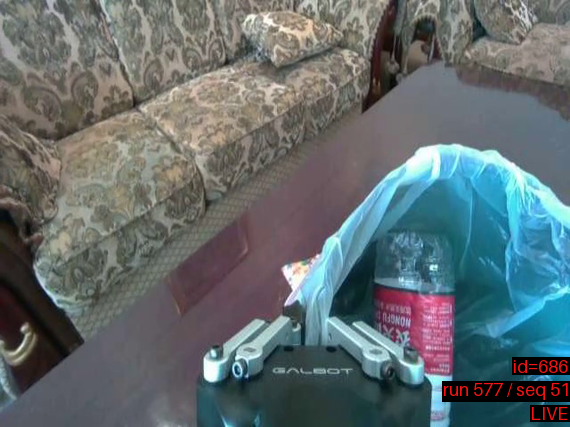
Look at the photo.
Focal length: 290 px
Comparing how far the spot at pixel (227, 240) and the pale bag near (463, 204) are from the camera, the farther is the spot at pixel (227, 240).
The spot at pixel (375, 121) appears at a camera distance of 102.3 cm.
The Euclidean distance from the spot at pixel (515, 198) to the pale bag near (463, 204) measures 3.6 cm.
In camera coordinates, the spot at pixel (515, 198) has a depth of 22.7 cm.
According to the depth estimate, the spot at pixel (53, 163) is 101.8 cm from the camera.
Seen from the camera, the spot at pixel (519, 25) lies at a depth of 150.3 cm.
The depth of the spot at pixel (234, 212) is 120.8 cm.
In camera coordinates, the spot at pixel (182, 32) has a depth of 142.7 cm.
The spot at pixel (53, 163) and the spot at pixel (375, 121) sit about 114.3 cm from each other.
